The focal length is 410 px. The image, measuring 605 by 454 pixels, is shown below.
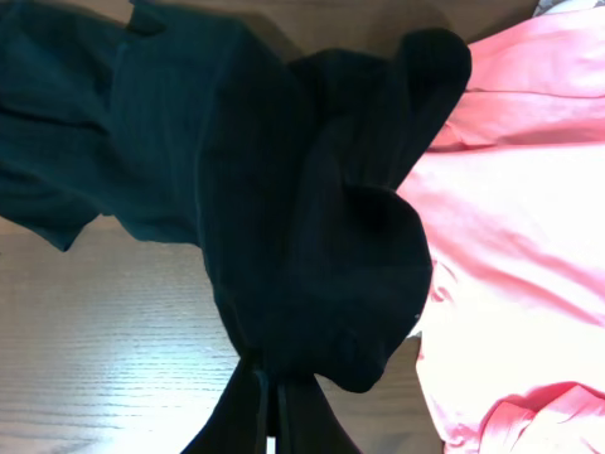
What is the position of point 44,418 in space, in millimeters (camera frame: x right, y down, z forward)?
(-220, 163, 331)

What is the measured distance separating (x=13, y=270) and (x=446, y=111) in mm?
381

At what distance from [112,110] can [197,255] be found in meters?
0.136

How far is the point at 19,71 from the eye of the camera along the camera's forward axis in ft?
1.014

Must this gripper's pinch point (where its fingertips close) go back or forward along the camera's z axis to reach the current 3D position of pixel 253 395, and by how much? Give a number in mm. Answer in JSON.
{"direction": "back", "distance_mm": 25}

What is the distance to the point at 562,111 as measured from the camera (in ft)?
1.115

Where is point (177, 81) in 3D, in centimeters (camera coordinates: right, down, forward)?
(-9.9, -11.4, 31.3)

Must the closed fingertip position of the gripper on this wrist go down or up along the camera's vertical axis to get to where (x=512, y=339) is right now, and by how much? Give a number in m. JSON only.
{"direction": "down", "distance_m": 0.054}

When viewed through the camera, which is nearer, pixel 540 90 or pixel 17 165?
pixel 17 165

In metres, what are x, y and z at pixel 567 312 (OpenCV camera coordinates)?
(0.199, 0.064, 0.321)

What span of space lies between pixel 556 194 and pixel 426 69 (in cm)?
13.9

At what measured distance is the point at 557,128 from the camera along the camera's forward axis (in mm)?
336

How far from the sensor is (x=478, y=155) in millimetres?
321

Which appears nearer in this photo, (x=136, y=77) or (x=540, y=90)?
(x=136, y=77)

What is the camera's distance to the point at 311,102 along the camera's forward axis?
12.98 inches

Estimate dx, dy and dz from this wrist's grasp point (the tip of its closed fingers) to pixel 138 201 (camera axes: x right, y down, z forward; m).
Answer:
(-0.123, -0.055, 0.221)

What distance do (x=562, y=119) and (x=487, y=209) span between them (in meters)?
0.098

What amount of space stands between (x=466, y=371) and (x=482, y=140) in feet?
0.615

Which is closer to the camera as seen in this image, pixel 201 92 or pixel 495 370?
pixel 201 92

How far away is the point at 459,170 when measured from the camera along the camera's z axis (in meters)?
0.322

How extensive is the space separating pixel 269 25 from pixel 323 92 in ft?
0.258

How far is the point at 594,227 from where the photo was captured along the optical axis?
32.9cm

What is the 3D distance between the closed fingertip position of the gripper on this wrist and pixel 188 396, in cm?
28.5

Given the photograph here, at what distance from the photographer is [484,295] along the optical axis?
1.078 feet

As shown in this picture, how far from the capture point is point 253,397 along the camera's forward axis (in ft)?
0.224
